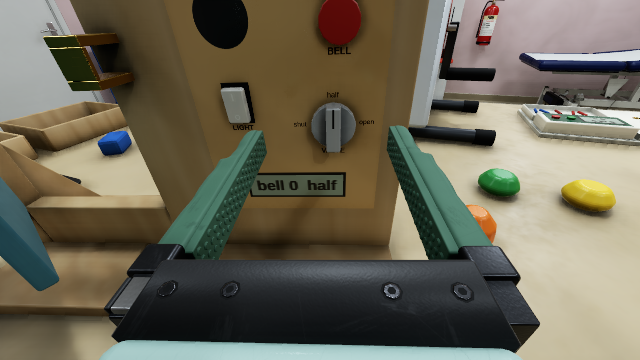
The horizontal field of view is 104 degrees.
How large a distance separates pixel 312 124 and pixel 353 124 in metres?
0.036

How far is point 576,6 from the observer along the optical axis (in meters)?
2.684

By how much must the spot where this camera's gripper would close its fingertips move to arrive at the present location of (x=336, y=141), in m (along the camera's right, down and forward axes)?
(0.011, -0.007, 0.052)

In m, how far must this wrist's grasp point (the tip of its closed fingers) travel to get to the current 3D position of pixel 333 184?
0.106

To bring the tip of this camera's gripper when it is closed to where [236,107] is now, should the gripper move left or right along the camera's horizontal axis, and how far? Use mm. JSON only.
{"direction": "left", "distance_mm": 76}

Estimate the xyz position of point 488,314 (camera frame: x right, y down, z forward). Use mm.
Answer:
(34, 27, 51)

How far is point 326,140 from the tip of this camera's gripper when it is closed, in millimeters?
54

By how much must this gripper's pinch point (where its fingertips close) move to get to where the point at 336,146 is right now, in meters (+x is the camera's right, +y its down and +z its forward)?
(0.011, -0.003, 0.054)

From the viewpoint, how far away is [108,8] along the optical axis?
19.0 cm

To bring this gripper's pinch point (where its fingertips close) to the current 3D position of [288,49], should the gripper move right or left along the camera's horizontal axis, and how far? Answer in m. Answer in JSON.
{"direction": "left", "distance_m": 0.029}

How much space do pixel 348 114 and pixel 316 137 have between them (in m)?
0.035

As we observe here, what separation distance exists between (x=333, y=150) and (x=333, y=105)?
3.8 cm

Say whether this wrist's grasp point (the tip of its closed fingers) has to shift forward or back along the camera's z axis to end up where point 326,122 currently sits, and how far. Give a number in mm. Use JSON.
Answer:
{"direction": "forward", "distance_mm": 44}

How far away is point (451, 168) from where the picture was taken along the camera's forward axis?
50.4cm

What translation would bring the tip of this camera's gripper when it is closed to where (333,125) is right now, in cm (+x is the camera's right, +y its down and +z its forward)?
(0.8, -1.9, 4.4)

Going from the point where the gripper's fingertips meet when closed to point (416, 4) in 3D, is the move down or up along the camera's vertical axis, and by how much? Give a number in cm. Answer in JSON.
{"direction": "up", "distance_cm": 10.0}

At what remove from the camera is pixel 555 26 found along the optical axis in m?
2.817

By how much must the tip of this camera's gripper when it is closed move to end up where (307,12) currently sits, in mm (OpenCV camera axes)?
(-13, -98, 19)

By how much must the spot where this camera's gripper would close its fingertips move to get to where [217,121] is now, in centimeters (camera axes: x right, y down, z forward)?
(-10.0, -2.8, 6.8)

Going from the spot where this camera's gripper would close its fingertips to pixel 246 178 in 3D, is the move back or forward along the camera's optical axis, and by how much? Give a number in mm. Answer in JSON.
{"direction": "back", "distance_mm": 36}
